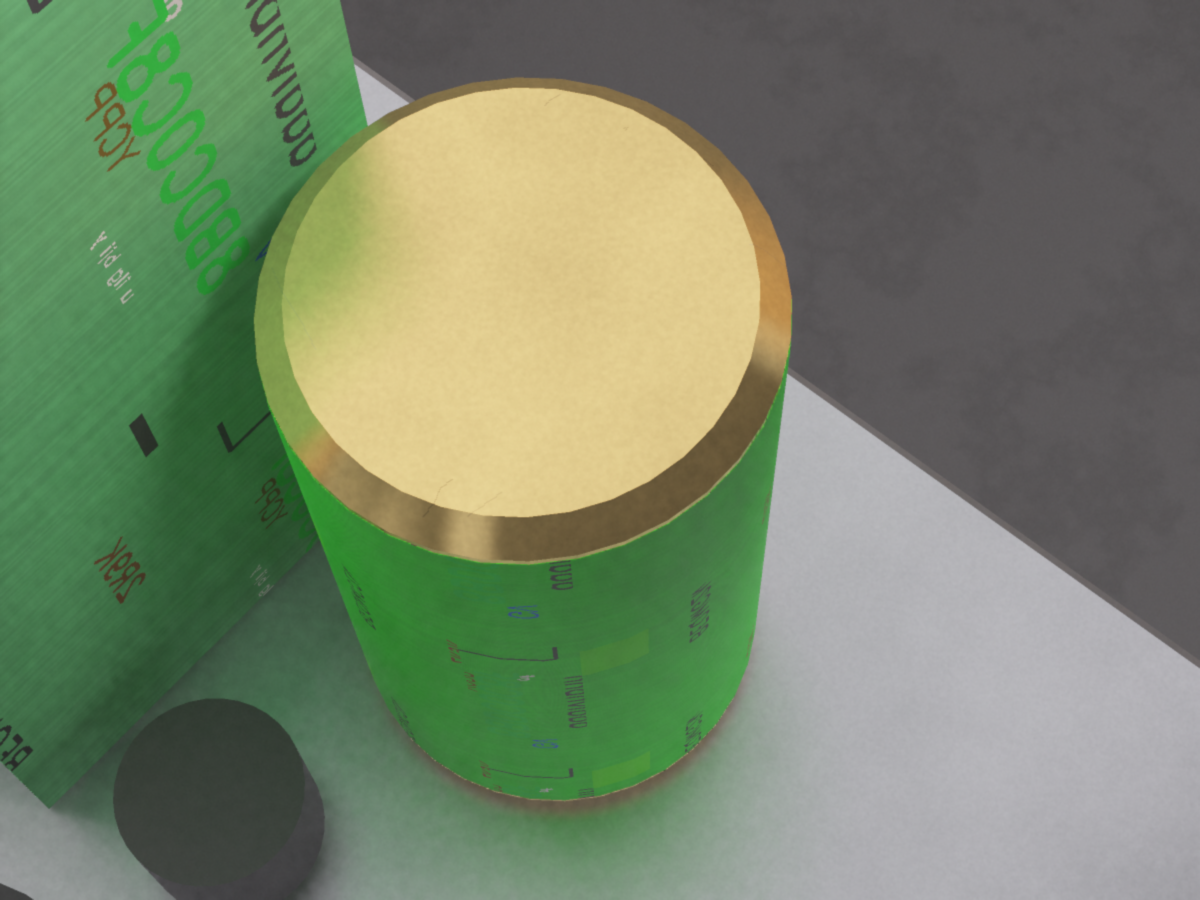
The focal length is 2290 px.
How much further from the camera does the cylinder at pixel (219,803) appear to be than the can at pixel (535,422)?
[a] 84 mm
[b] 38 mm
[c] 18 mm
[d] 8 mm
[a] 84 mm
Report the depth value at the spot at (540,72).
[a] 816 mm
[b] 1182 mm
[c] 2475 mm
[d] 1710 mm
[b] 1182 mm
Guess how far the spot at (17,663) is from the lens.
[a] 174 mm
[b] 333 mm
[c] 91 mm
[b] 333 mm
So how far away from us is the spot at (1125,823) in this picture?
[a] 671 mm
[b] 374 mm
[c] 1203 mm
[b] 374 mm
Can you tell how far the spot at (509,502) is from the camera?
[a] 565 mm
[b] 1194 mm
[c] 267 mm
[c] 267 mm
